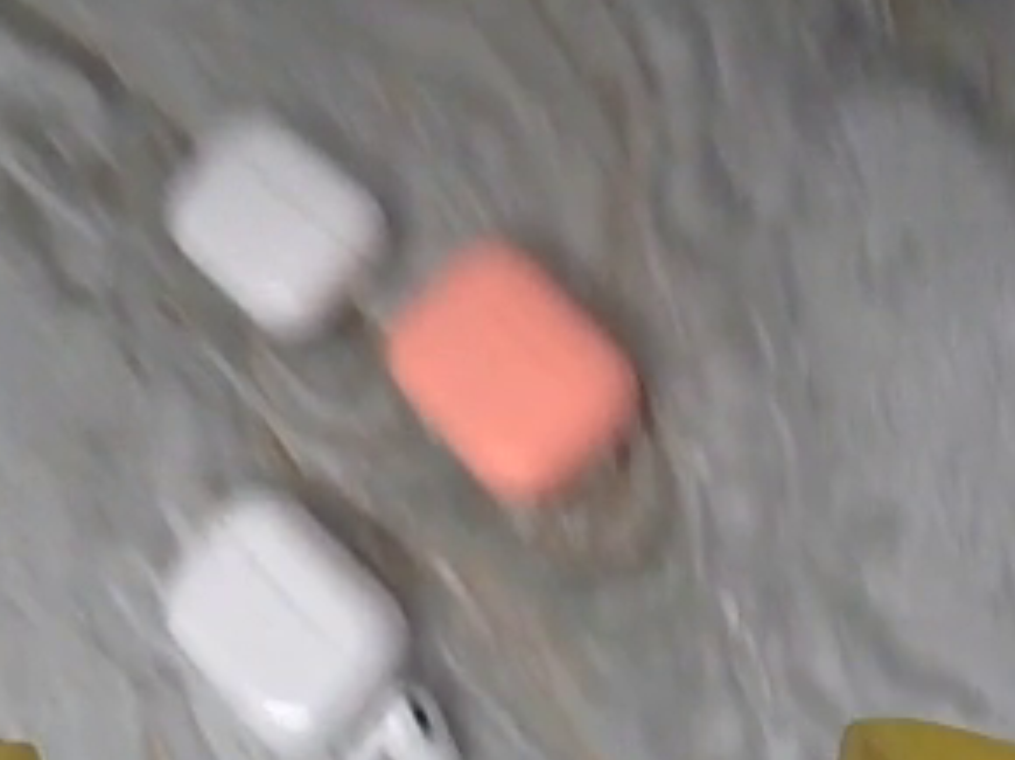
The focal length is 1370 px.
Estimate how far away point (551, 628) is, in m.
0.31
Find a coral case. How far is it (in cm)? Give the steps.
Pixel: (509, 369)
Edges: (428, 281), (602, 468)
Apparent span = sqrt((602 - 428)**2 + (468 - 281)**2) = 255 px
Physical span ~ 6.1 cm
Depth = focal length * physical span / apparent span = 1370 * 6.1 / 255 = 32.8 cm
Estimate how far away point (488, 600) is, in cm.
31.7
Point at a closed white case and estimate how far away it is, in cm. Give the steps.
Pixel: (285, 621)
Edges: (194, 535), (369, 711)
Apparent span = sqrt((369 - 194)**2 + (711 - 535)**2) = 248 px
Physical span ~ 5.9 cm
Depth = focal length * physical span / apparent span = 1370 * 5.9 / 248 = 32.6 cm
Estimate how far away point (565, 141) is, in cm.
35.3
